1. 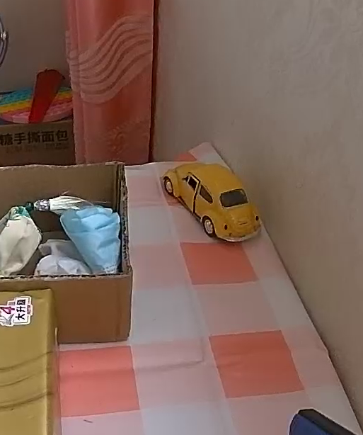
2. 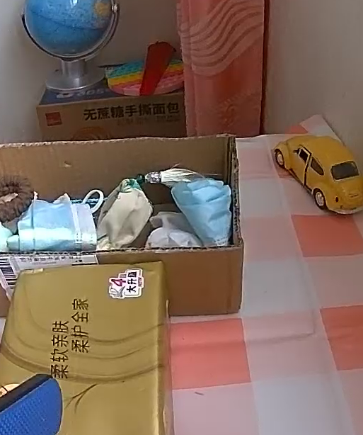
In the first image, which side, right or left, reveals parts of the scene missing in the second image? Right
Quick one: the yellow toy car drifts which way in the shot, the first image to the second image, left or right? Right
